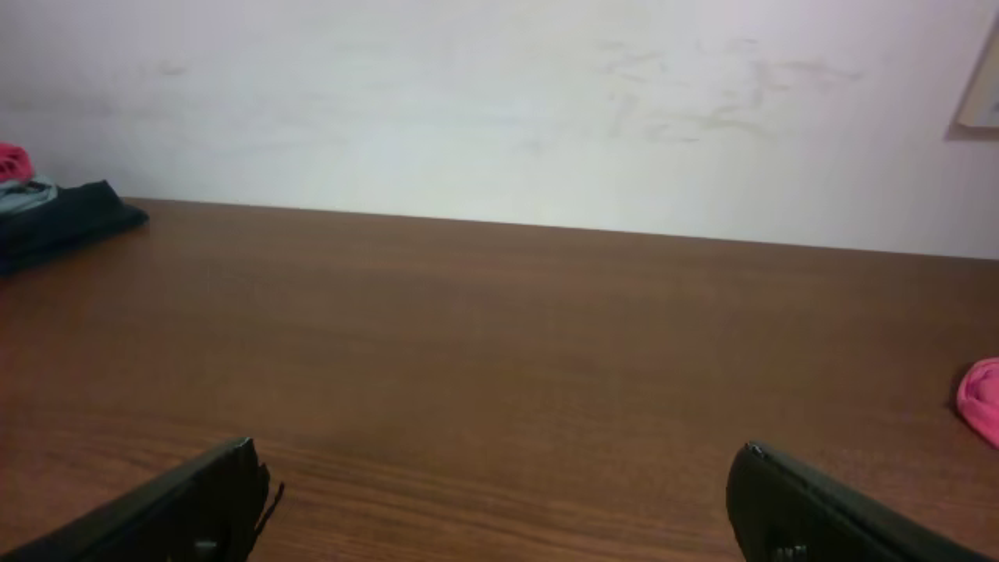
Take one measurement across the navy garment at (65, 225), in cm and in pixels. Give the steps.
Actual size ~ 6.1 cm
Edges: (56, 199), (75, 249)
Size in pixels = sqrt((75 - 56)**2 + (249 - 199)**2) = 53 px
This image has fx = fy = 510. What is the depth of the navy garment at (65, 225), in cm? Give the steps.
Depth = focal length * actual size / size in pixels = 510 * 6.1 / 53 = 58.7 cm
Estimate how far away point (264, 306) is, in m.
0.466
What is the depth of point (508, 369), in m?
0.386
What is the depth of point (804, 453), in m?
0.313
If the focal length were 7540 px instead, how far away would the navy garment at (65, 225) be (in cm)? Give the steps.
Depth = focal length * actual size / size in pixels = 7540 * 6.1 / 53 = 867.8 cm
